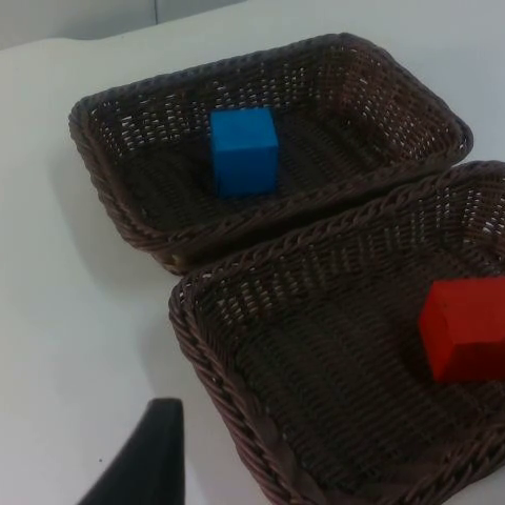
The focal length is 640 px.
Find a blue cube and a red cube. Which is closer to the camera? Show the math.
Blue cube: at (245, 147), depth ≈ 50.3 cm
Red cube: at (475, 325), depth ≈ 40.1 cm
Depths: 40.1 < 50.3
Closer to the camera: red cube
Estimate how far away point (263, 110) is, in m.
0.531
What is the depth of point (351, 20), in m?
0.752
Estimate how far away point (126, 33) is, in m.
0.743
